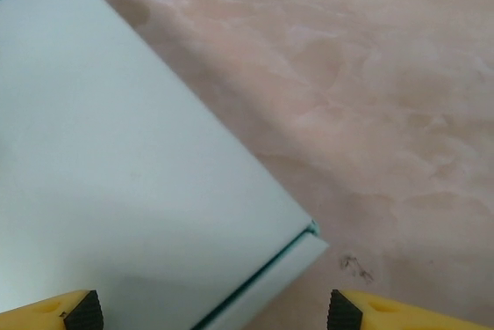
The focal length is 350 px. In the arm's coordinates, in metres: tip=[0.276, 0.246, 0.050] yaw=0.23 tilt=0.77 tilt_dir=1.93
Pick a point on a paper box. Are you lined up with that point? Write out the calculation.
Paper box: pixel (90, 165)
Where the gripper would land, going straight down: (216, 307)
Gap right in the picture ~ -0.038 m
Gap up in the picture ~ 0.042 m
Picture right, in the arm's axes = (cos(yaw), sin(yaw)) = (cos(0.23), sin(0.23)) = (0.974, 0.228)
Picture up, in the arm's axes = (-sin(yaw), cos(yaw)) = (-0.228, 0.974)
Move = gap right * picture right + gap up * picture up = -0.038 * (0.974, 0.228) + 0.042 * (-0.228, 0.974) = (-0.047, 0.032) m
Goal = tip + move = (0.276, 0.246) + (-0.047, 0.032) = (0.229, 0.278) m
Distance to move = sqrt((-0.047)**2 + 0.032**2) = 0.057 m
Lined up (within 0.02 m)? 0.057 >= 0.02, so no
